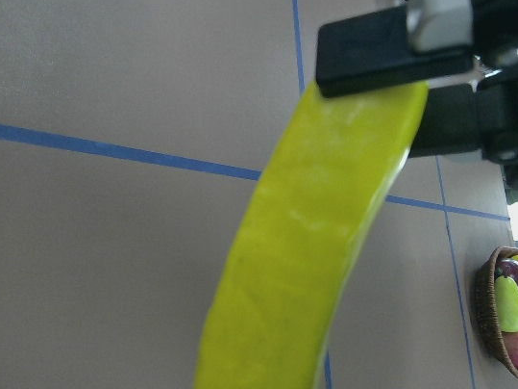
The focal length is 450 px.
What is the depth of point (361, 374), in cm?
51.5
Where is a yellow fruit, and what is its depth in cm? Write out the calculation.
Pixel: (337, 160)
Endpoints: (247, 211), (358, 255)
Size in the image = √((358 - 247)² + (255 - 211)²) = 119 px
Physical size ≈ 4.0 cm
Distance = focal length · physical size / size in the image = 450 · 4.0 / 119 = 15.1 cm
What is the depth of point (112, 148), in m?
0.344
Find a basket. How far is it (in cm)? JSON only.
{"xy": [486, 317], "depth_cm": 75.9}
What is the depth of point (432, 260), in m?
0.713
